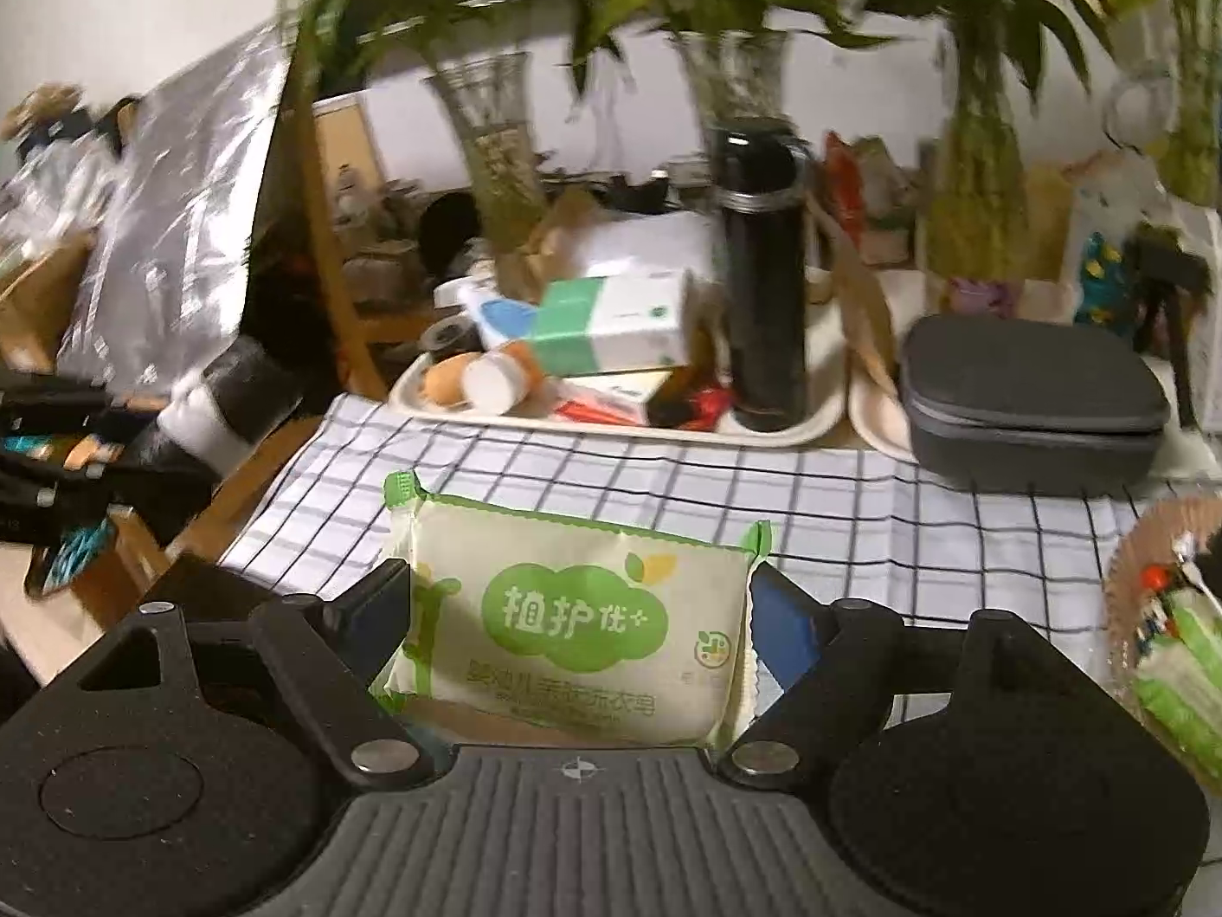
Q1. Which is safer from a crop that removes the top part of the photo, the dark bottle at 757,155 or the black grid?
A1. the black grid

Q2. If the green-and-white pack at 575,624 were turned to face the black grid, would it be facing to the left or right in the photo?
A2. right

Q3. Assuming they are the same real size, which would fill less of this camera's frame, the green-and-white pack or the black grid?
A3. the black grid

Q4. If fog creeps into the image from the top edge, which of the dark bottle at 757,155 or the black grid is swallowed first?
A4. the dark bottle

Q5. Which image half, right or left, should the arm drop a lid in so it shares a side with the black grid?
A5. right

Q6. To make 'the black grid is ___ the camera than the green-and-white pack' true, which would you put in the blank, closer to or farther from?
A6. farther from

